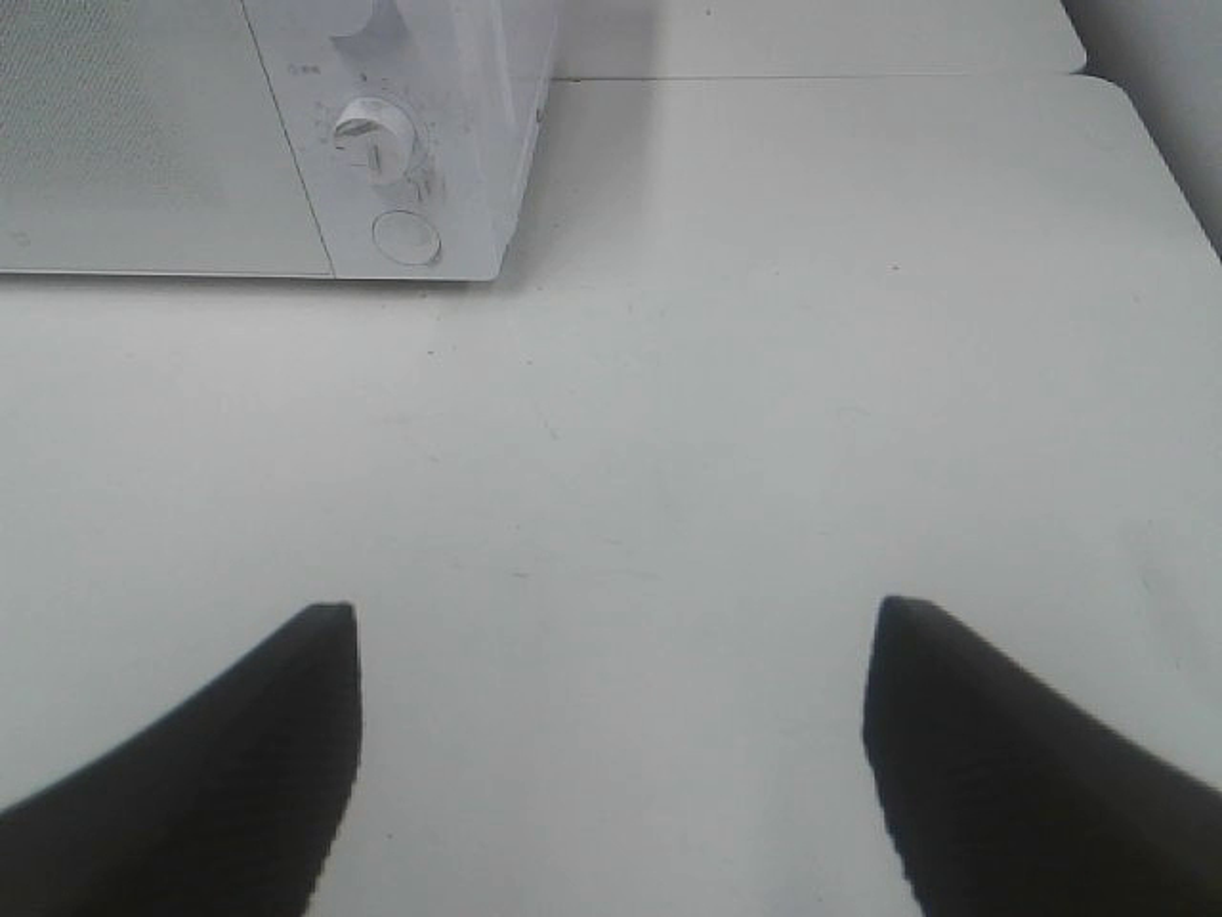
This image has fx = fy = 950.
**In millimetres, what is the displacement from the camera's optical center to the round button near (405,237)? Use the axes x forward, y left, z up.**
(510, 109, 98)

